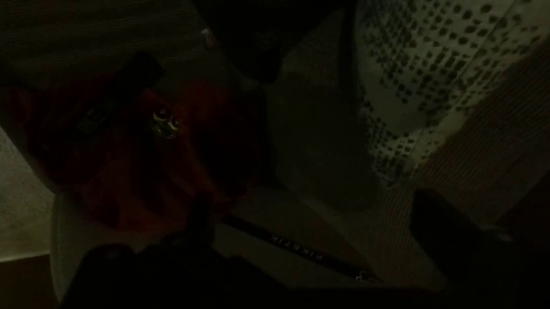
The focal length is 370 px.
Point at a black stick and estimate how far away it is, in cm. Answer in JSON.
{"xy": [293, 245], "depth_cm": 83.6}
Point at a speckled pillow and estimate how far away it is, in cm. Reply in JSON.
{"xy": [430, 71], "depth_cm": 23.5}
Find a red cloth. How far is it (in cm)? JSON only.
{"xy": [131, 167], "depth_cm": 77.0}
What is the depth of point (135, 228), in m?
0.801
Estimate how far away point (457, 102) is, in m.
0.233
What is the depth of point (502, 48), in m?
0.198
